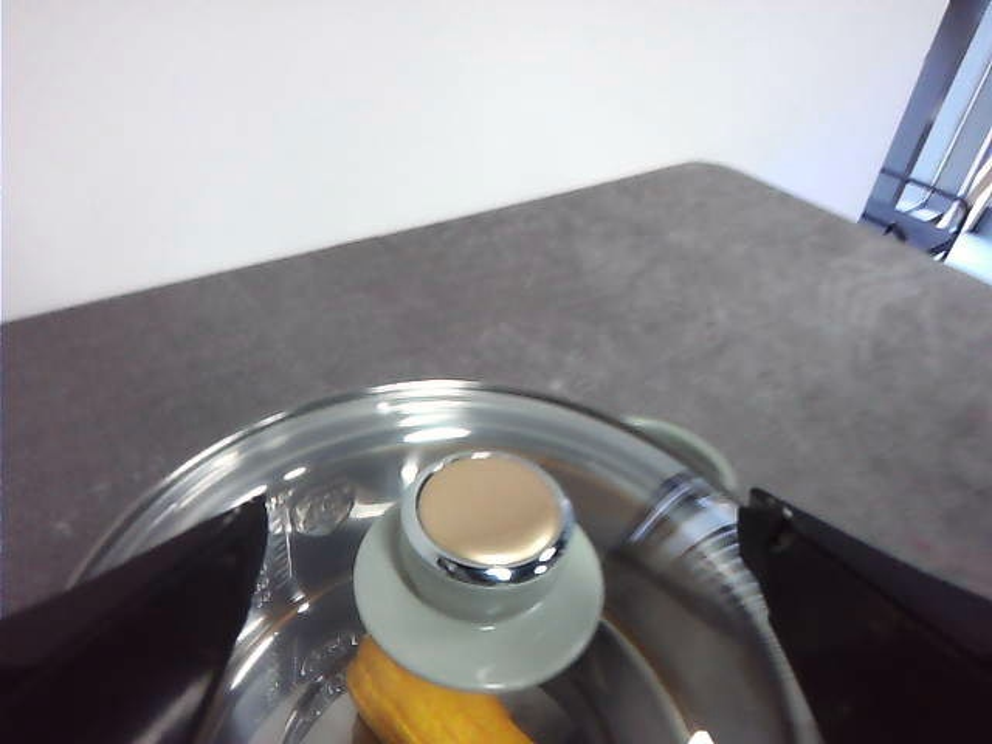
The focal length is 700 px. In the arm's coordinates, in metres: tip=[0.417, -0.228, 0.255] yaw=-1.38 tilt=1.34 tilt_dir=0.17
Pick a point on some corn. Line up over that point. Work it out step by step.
Corn: pixel (427, 713)
Where the gripper would land: below the image
Offset right in the image ≈ -0.016 m
Offset up in the image ≈ 0.042 m
Image right, in the arm's axes = (cos(yaw), sin(yaw)) = (cos(-1.38), sin(-1.38)) = (0.190, -0.982)
Image up, in the arm's axes = (-sin(yaw), cos(yaw)) = (0.982, 0.190)
Move = offset right · image right + offset up · image up = -0.016 · (0.190, -0.982) + 0.042 · (0.982, 0.190) = (0.038, 0.024) m
New position = tip + move = (0.417, -0.228) + (0.038, 0.024) = (0.455, -0.204) m
Length of the move = √(0.038² + 0.024²) = 0.045 m
Lined up to begin with (within 0.02 m)? 0.045 ≥ 0.02, so no
